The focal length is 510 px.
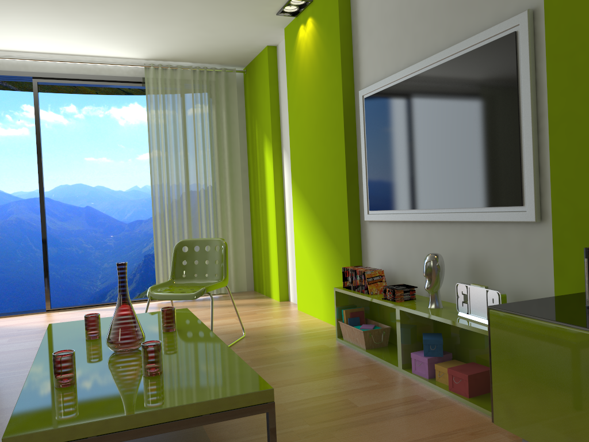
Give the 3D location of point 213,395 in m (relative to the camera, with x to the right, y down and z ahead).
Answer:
(-0.27, 0.58, 1.68)

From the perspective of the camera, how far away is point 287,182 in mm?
5165

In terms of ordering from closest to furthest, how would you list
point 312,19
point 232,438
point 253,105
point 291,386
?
point 232,438 → point 291,386 → point 312,19 → point 253,105

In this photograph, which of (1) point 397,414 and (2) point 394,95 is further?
(2) point 394,95

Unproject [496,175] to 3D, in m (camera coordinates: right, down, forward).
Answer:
(0.98, -0.22, 2.47)

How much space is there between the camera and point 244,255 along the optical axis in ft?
19.4

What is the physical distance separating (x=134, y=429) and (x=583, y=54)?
2059 mm

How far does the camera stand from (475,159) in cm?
260

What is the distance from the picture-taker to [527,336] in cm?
159

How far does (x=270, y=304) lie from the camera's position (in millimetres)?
5176

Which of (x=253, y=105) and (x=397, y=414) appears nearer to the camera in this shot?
(x=397, y=414)

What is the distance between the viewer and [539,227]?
2287 mm

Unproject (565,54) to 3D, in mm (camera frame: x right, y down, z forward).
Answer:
(1062, -654, 2002)

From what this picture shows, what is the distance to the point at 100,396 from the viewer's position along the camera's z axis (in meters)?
1.73

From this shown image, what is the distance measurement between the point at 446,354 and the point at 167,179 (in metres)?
3.79

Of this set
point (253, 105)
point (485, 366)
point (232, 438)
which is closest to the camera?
point (232, 438)

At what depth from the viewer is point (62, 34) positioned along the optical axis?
15.2ft

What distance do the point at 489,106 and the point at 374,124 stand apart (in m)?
1.09

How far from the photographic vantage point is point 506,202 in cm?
242

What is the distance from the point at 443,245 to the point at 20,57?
14.8 feet

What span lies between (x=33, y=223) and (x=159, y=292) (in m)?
8.45

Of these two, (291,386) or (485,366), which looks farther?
(291,386)

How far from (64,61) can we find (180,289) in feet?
9.87
